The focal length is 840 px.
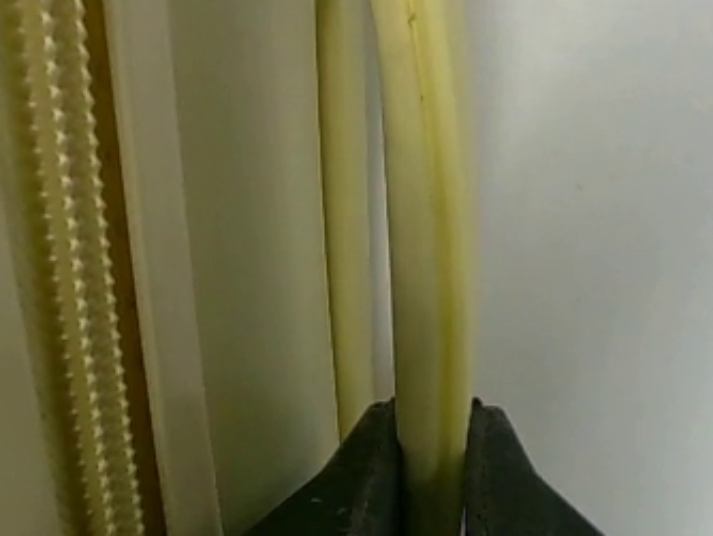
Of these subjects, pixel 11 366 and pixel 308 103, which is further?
pixel 308 103

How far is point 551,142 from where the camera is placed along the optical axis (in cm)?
17.0

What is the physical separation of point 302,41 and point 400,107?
41 millimetres

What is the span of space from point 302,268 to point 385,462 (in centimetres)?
5.5

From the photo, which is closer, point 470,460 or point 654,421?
point 470,460

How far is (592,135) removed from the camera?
0.546ft

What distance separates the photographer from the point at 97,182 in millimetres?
103

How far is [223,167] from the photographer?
0.405 feet

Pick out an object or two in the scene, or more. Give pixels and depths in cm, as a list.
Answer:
- zipper teeth (69, 231): 10.4 cm
- cream side handle (428, 231): 12.2 cm

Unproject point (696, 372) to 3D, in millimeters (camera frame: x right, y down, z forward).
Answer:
(75, 23, 174)

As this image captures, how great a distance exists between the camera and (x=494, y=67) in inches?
6.69

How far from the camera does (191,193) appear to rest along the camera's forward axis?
11.4 centimetres

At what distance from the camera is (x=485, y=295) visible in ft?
0.611

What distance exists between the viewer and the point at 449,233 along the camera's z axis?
123mm

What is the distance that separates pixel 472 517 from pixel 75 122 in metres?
0.063

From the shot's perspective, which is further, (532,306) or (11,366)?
(532,306)

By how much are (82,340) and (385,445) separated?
0.140 feet

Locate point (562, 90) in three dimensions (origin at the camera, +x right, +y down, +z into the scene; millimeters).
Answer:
(42, -36, 166)
